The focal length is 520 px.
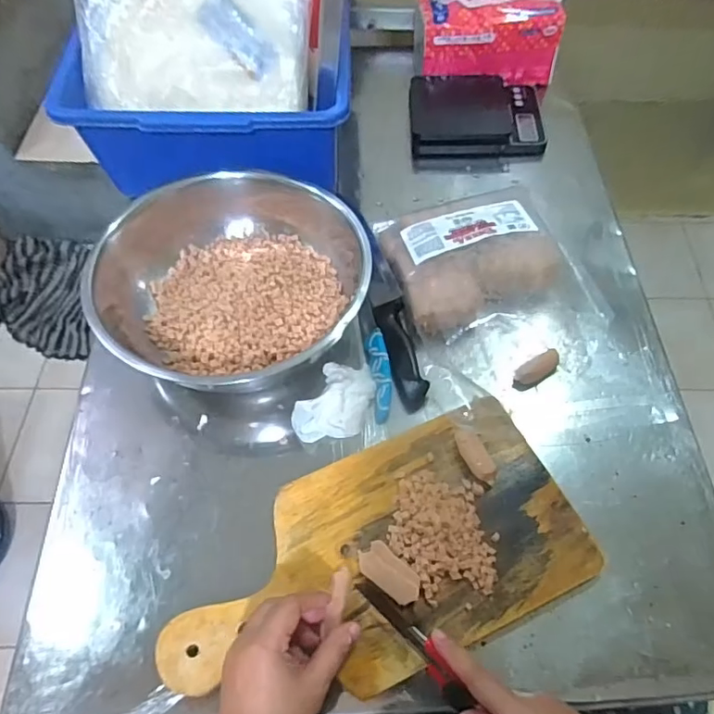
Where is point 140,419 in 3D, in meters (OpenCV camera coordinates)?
(-0.206, 0.065, 0.517)

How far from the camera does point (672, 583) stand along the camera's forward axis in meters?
0.39

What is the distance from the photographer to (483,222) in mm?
574

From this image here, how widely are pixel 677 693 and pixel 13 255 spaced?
1.83m

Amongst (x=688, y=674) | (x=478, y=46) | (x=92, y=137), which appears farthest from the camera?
(x=478, y=46)

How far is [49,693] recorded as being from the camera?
0.39m

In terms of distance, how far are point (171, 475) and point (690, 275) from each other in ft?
5.33

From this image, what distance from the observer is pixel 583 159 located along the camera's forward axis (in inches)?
27.67

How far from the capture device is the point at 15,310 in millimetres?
1543

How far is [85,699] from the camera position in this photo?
38.4cm

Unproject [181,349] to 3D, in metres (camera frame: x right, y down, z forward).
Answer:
(-0.175, -0.002, 0.551)

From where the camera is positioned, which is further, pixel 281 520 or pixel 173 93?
pixel 173 93

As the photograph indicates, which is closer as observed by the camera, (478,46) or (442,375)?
(442,375)

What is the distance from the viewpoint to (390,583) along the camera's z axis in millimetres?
392

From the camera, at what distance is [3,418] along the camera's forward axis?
1.35 metres

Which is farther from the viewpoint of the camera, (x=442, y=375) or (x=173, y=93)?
(x=173, y=93)

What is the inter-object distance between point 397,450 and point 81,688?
0.31 metres

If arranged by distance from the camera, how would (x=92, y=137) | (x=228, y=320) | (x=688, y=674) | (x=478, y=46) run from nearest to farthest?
(x=688, y=674) < (x=228, y=320) < (x=92, y=137) < (x=478, y=46)

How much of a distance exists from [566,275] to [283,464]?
344 millimetres

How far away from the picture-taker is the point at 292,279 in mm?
571

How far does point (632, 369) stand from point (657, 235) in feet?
4.54

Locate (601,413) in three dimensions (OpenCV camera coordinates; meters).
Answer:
(0.243, 0.058, 0.488)

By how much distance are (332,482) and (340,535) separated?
4.9cm
